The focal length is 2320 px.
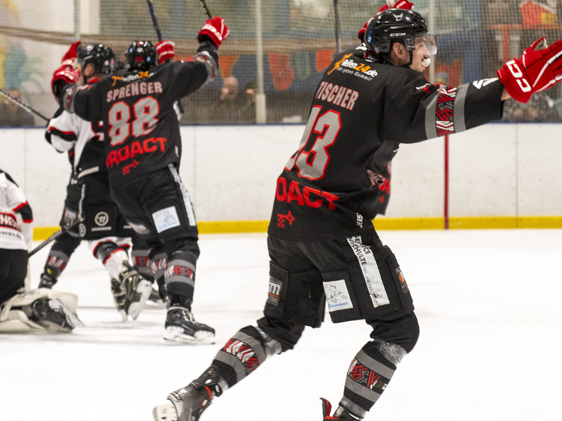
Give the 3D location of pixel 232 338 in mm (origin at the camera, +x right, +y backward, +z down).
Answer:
(-133, -6412, 355)

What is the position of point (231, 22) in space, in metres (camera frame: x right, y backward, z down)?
(-0.42, -19.83, -1.61)

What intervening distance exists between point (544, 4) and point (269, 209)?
2.89m

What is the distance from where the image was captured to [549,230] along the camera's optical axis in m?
20.1

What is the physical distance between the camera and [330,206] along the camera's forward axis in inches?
246

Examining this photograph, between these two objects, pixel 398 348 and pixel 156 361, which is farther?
pixel 156 361

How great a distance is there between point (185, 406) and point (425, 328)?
4794 mm

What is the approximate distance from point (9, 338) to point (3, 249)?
0.45 m

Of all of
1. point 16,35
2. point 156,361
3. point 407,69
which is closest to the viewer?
point 407,69

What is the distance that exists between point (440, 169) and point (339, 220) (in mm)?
14208

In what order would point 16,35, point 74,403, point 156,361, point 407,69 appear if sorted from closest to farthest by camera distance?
point 407,69 < point 74,403 < point 156,361 < point 16,35

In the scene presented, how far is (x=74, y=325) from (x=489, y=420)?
4.07m

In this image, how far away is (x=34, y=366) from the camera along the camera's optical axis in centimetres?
927

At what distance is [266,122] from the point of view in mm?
19917

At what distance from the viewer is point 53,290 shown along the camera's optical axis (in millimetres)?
11436

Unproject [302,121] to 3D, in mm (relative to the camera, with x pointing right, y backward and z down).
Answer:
(185, -20068, -769)

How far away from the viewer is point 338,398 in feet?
26.7

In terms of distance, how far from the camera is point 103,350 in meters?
10.0

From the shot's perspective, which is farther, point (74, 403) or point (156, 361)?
point (156, 361)

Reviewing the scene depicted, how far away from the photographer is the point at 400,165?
20.4 metres

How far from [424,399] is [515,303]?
4454 millimetres

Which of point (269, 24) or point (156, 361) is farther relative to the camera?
point (269, 24)

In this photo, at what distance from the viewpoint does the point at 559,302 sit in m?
12.4
